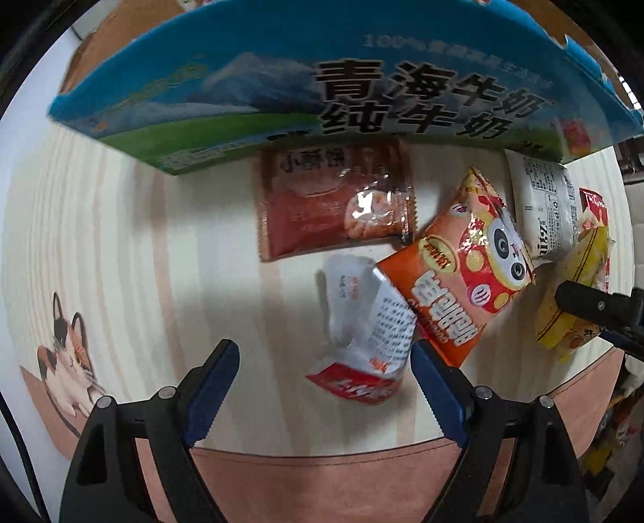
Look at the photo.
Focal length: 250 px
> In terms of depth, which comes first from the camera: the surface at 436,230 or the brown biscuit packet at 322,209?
The surface at 436,230
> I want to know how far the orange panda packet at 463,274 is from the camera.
3.9 inches
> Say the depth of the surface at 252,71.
2.6 inches
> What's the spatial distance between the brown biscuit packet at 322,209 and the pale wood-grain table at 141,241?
4.9 inches
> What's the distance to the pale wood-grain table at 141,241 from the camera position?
5.4 inches
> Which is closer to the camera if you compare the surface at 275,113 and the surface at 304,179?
The surface at 275,113
